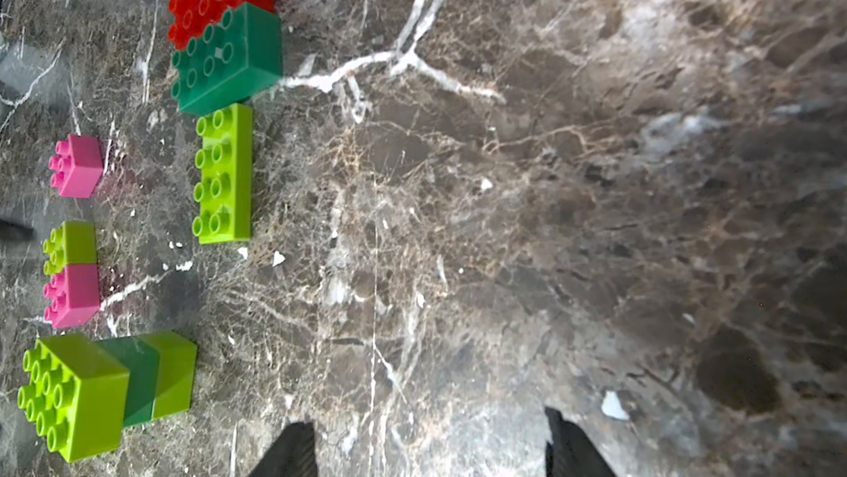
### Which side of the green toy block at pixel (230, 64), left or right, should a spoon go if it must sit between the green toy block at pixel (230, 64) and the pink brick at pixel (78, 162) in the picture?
Left

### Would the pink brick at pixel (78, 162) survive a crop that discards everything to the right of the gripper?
Yes

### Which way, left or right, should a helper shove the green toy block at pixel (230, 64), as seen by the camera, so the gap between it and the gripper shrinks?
Right

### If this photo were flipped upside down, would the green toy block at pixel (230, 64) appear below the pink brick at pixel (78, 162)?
Yes

